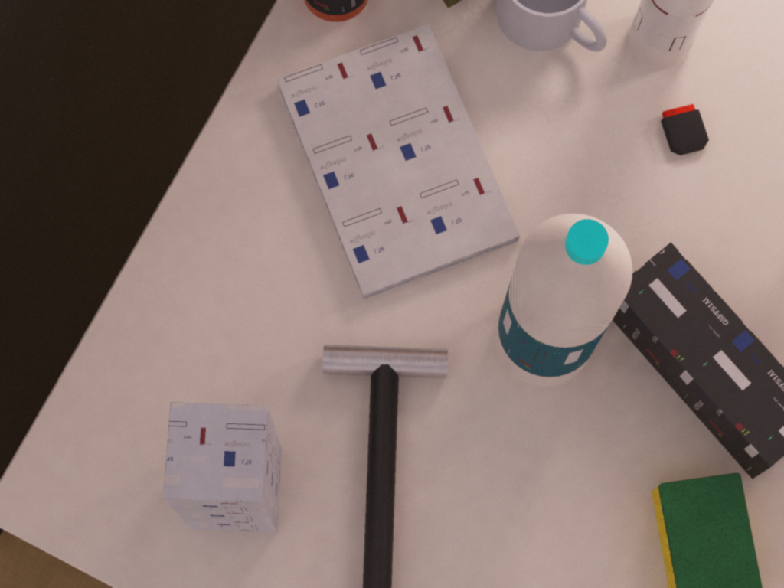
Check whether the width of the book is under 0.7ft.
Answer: yep
